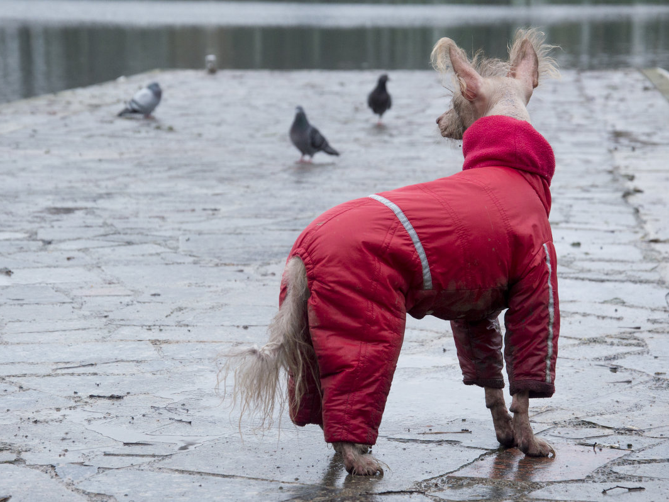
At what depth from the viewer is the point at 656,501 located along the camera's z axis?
5027 mm

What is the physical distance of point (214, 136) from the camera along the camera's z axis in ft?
68.9

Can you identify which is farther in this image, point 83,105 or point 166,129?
point 83,105

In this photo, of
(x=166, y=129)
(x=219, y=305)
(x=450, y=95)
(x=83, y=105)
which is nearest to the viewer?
(x=450, y=95)

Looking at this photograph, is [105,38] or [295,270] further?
[105,38]

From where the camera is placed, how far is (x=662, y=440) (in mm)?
5915

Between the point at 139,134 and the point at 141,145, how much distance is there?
153 cm

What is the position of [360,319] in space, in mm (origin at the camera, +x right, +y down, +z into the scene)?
(76, 201, 5188)

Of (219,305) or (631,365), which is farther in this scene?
(219,305)

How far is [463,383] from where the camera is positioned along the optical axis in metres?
6.55

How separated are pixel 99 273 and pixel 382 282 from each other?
200 inches

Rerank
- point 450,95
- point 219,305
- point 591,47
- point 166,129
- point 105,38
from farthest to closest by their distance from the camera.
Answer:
point 105,38 → point 591,47 → point 166,129 → point 219,305 → point 450,95

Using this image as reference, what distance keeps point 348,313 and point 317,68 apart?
3938cm

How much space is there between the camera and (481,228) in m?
5.34

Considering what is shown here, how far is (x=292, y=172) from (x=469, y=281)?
462 inches

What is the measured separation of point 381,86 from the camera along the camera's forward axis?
22490 millimetres

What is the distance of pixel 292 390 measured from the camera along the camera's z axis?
5601 millimetres

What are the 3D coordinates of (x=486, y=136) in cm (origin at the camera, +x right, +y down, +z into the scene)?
(51, -38, 590)

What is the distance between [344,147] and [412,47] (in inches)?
1567

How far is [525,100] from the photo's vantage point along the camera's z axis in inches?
246

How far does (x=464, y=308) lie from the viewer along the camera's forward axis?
554cm

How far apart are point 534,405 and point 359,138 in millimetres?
14525

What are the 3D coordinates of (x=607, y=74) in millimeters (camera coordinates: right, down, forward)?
(5429, -3513, 35389)
